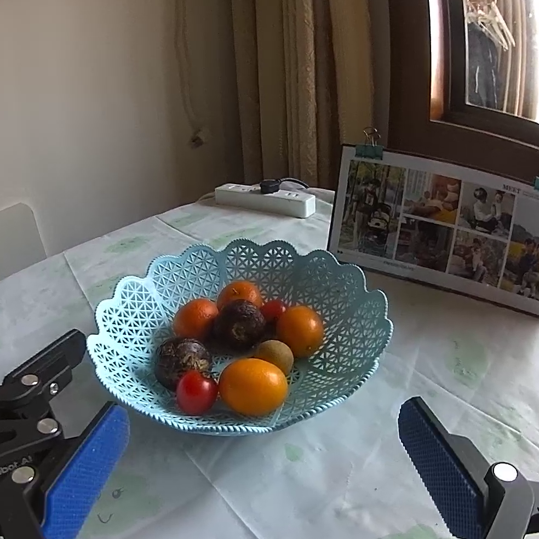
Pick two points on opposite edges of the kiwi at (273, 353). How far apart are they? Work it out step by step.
True size ≈ 2.9 cm
Edge pixels: (258, 345), (293, 364)
Size in the image = √((293 - 258)² + (364 - 345)²) = 40 px
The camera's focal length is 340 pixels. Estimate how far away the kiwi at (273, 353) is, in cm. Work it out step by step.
Distance from the camera = focal length × true size / size in the image = 340 × 2.9 / 40 = 24.6 cm
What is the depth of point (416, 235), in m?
0.34
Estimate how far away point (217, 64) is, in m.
0.74
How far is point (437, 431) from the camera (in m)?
0.08
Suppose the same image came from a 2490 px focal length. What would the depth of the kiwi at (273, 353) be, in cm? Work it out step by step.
Distance from the camera = focal length × true size / size in the image = 2490 × 2.9 / 40 = 180.5 cm
